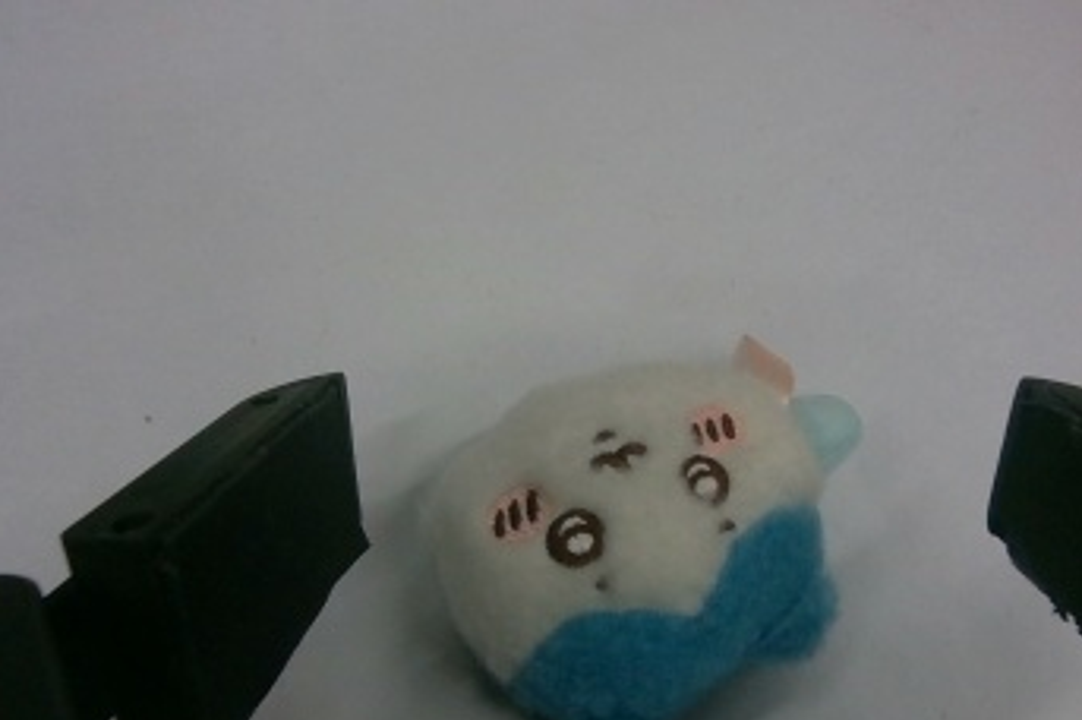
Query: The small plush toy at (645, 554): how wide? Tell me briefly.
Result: The real width of the small plush toy at (645, 554) is roughly 0.05 m.
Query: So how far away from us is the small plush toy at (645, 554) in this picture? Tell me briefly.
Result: The small plush toy at (645, 554) lies at roughly 0.10 m from the camera.
